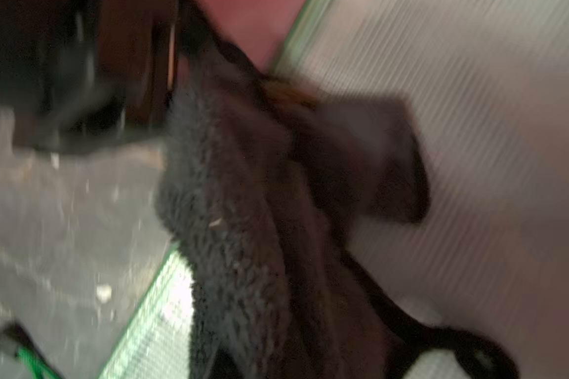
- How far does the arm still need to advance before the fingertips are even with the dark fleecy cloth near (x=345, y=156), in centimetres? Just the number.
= 8.8
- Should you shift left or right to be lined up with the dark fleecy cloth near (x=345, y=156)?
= right
